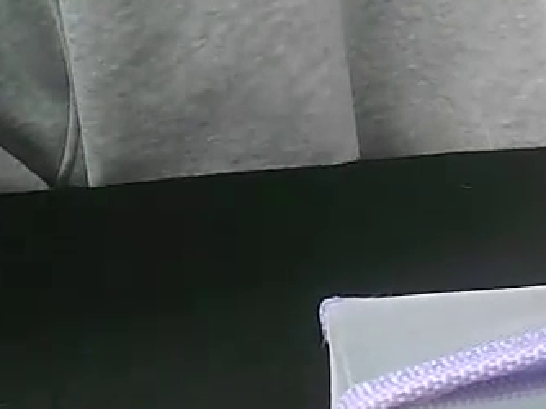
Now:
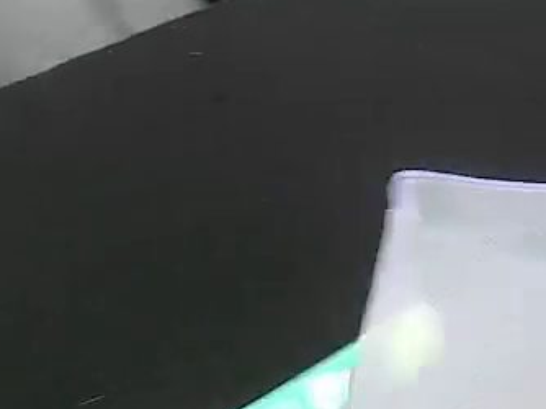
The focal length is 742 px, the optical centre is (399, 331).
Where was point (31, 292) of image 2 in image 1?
[284, 333]
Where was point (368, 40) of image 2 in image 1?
out of view
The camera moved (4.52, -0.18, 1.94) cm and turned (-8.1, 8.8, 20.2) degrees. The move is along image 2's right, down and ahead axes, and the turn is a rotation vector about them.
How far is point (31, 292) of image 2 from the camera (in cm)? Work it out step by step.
Match in image 1: (284, 333)
Lens distortion: small
With the camera's turn undone = (284, 333) rotated by (8.1, -8.8, -20.2) degrees = (154, 290)
Shift in x = 154 − 31 = 123 px
Pixels from centre = 154 − 399 = -245 px
Depth = (focal length × move right − pixels from centre × move ahead) ÷ shift = (742 × 4.52 − (-245) × 1.94) ÷ 123 = (3353.84 − (-475.3)) ÷ 123 = 3829.14 ÷ 123 = 31.1 cm
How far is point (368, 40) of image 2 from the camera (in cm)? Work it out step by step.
Match in image 1: out of view, so can't triangulate
Depth ≈ 40.2 cm
